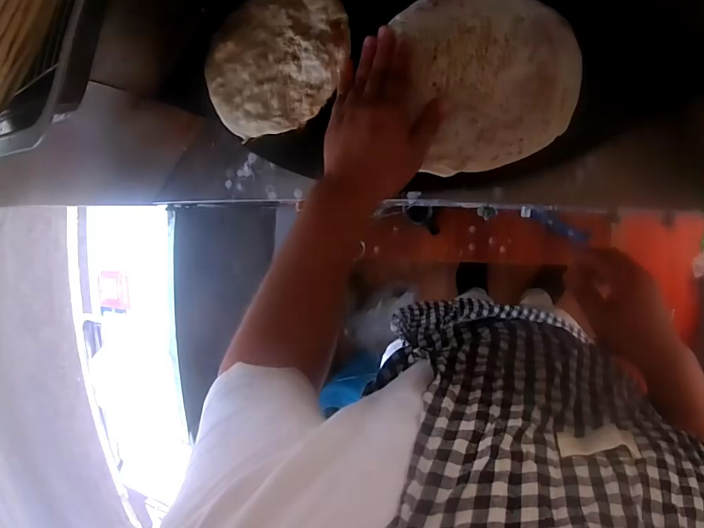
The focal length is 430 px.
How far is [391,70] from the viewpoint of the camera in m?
0.388

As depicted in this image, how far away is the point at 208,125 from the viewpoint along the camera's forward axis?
558 millimetres

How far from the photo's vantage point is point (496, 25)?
0.384 meters

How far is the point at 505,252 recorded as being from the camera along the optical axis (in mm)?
1126

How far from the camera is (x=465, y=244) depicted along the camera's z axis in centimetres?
117.7

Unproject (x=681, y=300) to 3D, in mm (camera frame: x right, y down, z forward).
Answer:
(1170, 145, 1212)

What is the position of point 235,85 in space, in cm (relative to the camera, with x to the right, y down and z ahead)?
(-15.7, -21.7, 49.6)

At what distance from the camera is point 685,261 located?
45.28 inches

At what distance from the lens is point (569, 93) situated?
0.370 meters

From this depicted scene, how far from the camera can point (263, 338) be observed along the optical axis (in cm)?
37.1

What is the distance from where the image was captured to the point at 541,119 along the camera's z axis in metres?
0.382

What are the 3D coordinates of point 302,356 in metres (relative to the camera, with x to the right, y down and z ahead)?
(-0.045, 0.078, 0.364)
